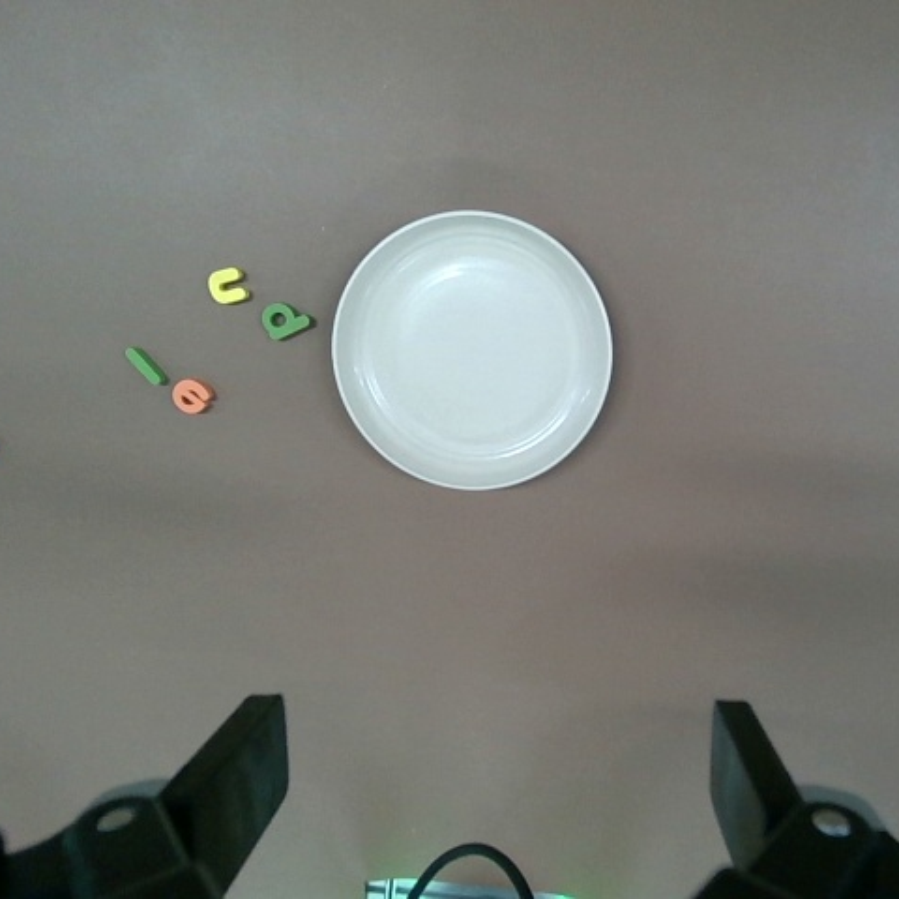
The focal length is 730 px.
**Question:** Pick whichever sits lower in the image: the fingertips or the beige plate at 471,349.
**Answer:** the fingertips

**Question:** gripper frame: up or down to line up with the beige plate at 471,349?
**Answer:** up

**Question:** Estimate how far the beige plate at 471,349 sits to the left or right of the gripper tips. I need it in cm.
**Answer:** 4.6cm left

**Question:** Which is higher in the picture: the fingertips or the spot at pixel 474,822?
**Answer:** the fingertips

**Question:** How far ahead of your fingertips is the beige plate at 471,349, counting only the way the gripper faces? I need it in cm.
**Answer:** 38.3cm

